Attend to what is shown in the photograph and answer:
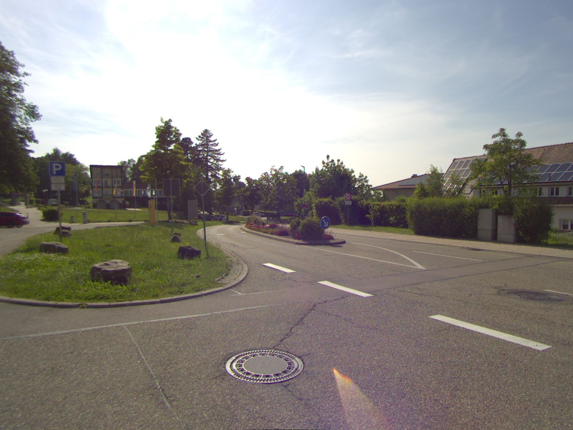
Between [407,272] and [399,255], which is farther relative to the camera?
[399,255]

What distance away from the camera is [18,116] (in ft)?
130

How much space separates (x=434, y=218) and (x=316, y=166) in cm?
2887

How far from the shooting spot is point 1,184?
4079 cm

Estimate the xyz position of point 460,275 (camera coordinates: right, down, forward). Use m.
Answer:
(4.17, 1.39, 8.42)

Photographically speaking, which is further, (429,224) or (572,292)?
(429,224)

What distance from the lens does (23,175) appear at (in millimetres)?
39581

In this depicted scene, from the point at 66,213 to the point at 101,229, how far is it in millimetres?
45641

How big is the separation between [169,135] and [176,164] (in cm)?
297

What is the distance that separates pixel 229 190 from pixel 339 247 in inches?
1842

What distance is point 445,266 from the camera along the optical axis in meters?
9.83

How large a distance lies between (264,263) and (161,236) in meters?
7.83

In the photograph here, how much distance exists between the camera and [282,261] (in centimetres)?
1048

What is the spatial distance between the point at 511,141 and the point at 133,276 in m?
18.6

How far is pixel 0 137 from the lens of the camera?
116 ft

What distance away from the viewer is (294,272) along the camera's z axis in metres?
8.79

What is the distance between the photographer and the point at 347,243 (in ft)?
52.1

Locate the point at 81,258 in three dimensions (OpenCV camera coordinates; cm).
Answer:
(-494, 102, 852)

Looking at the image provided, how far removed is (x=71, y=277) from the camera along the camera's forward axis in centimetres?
636

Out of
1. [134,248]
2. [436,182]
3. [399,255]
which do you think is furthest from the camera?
[436,182]

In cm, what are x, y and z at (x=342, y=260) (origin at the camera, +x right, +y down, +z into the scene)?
(169, 133, 1073)

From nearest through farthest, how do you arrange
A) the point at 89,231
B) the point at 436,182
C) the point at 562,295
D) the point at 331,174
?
the point at 562,295, the point at 89,231, the point at 436,182, the point at 331,174

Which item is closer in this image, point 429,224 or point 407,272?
point 407,272
